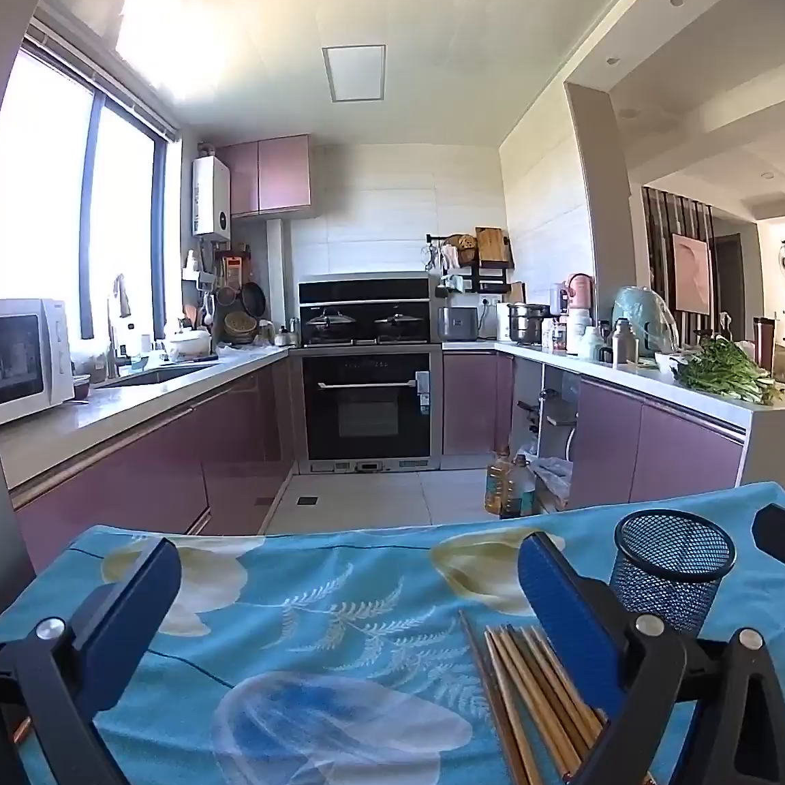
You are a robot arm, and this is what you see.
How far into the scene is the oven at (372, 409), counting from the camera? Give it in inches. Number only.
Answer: 97.1
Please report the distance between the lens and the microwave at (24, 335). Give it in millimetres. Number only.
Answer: 644
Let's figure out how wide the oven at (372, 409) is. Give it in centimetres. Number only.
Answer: 86.0
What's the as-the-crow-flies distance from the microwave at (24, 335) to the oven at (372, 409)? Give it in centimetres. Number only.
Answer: 198.8
